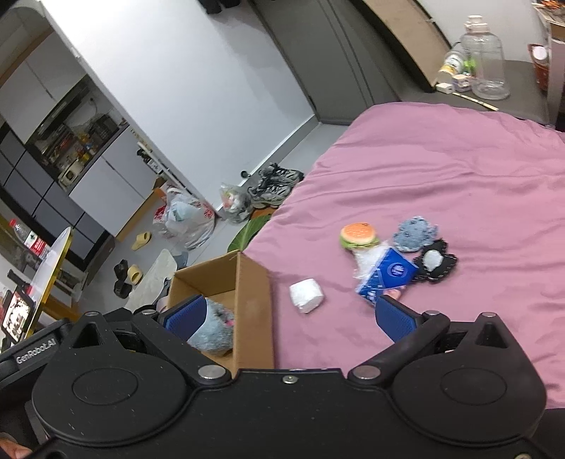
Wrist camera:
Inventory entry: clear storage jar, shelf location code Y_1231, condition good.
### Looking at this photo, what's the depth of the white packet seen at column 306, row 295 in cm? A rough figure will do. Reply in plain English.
The depth of the white packet seen at column 306, row 295 is 36 centimetres.

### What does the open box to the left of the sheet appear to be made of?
Cardboard

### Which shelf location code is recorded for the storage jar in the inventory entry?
Y_1231

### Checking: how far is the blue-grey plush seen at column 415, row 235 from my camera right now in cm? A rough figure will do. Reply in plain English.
From the look of it, the blue-grey plush seen at column 415, row 235 is 33 centimetres from the camera.

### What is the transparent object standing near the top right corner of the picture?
A clear jar

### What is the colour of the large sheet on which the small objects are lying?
The sheet is pink.

